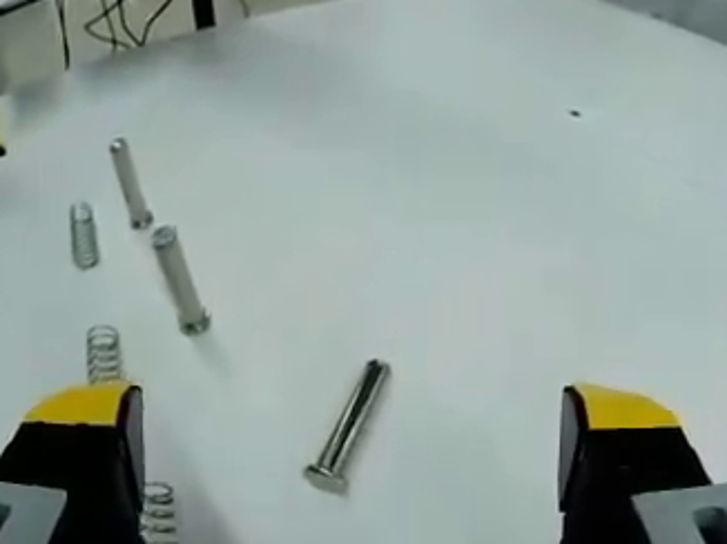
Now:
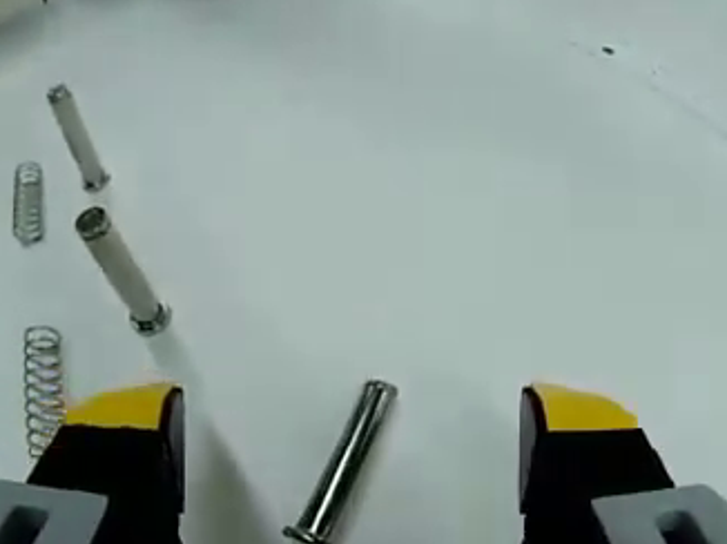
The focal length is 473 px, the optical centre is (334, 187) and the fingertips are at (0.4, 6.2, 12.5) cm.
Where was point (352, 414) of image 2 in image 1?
[358, 383]
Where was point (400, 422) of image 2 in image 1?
[395, 392]
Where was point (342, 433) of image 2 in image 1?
[350, 398]
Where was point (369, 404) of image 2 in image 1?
[370, 378]
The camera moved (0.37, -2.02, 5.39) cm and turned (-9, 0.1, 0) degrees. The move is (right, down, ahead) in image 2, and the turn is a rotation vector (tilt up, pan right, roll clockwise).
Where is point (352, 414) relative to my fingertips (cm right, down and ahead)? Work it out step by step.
Same point in image 1: (358, 383)
Lens distortion: noticeable, but triangulation still works here
With the camera's turn undone = (358, 383) rotated by (9, -0.1, 0) degrees = (356, 301)
Parallax in y = 301 - 414 = -113 px
Pixels from centre = 301 - 187 = 114 px
Depth = (focal length · move down - pixels from centre · move ahead) / parallax = (473 · (-2.02) - 114 · 5.39) / (-113) = (-955.46 - 614.46) / (-113) = -1569.92 / (-113) = 13.9 cm
Right of the camera ≈ 0.6 cm
Down from the camera ≈ 7.3 cm
Offset = (right, down, depth) - fingertips = (0.6, 7.3, 13.9) - (0.4, 6.2, 12.5) = (0.2, 1.1, 1.4) cm
Between the fingers? maybe
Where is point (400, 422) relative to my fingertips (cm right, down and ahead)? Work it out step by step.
Same point in image 1: (395, 392)
Lens distortion: noticeable, but triangulation still works here
With the camera's turn undone = (395, 392) rotated by (9, -0.1, 0) degrees = (391, 309)
Parallax in y = 309 - 422 = -113 px
Pixels from centre = 309 - 187 = 122 px
Depth = (focal length · move down - pixels from centre · move ahead) / parallax = (473 · (-2.02) - 122 · 5.39) / (-113) = (-955.46 - 657.58) / (-113) = -1613.04 / (-113) = 14.3 cm
Right of the camera ≈ 2.2 cm
Down from the camera ≈ 7.9 cm
Offset = (right, down, depth) - fingertips = (2.2, 7.9, 14.3) - (0.4, 6.2, 12.5) = (1.8, 1.7, 1.8) cm
Between the fingers? no
